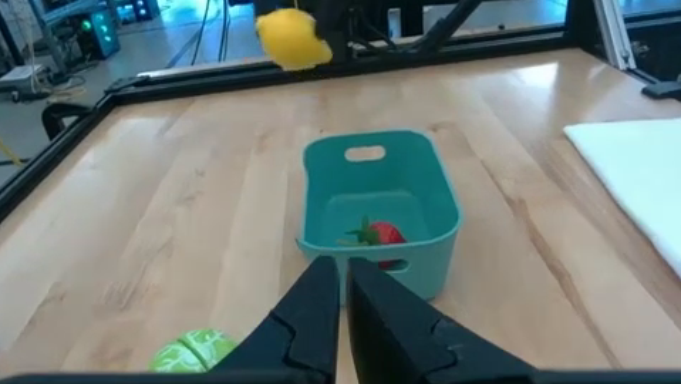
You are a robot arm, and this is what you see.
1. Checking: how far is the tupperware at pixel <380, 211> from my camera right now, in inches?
It's 15.6 inches away.
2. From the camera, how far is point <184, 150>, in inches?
Point <184, 150> sits about 21.7 inches away.
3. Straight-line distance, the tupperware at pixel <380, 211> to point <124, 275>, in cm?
I'd say 21.8 centimeters.
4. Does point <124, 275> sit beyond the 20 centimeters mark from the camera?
Yes.
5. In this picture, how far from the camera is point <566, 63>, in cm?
67.0 centimeters, roughly.
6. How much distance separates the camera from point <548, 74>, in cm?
The depth is 64.1 centimeters.
